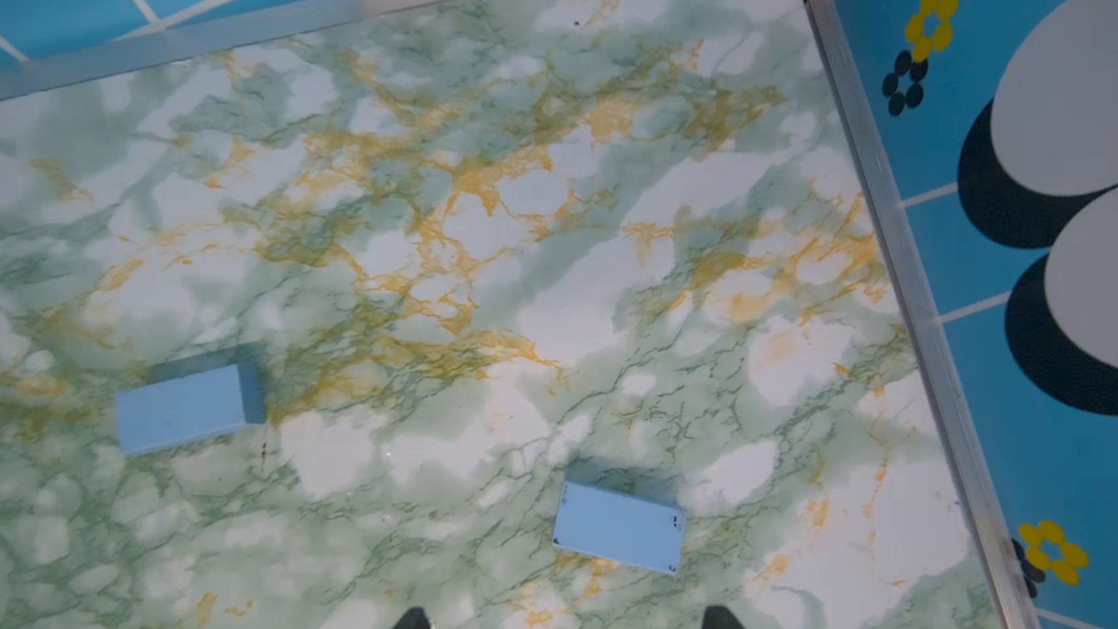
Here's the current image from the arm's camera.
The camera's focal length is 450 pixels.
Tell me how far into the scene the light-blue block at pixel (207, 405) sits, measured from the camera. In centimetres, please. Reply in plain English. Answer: 21.5 centimetres or so.
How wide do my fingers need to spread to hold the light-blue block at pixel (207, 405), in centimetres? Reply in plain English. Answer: Around 3.0 centimetres across.
